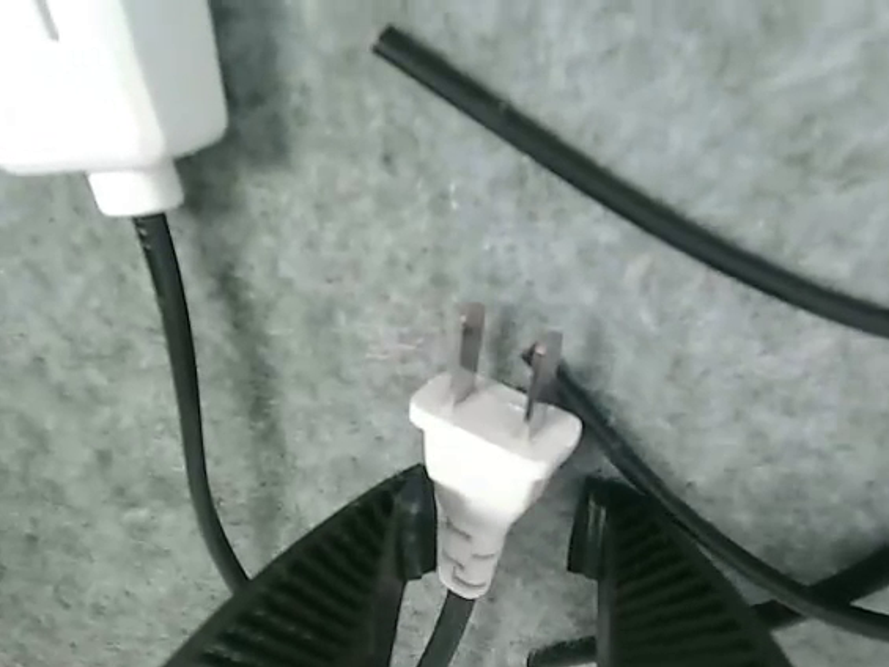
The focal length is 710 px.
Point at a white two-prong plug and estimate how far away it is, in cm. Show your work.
Location: (496, 441)
Edge pixels: (410, 407), (544, 486)
Span in the image = sqrt((544 - 410)^2 + (486 - 407)^2) = 156 px
Physical span ≈ 2.4 cm
Distance from the camera = focal length * physical span / span in the image = 710 * 2.4 / 156 = 10.9 cm
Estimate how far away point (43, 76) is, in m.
0.083
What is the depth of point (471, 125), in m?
0.095
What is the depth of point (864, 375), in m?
0.100
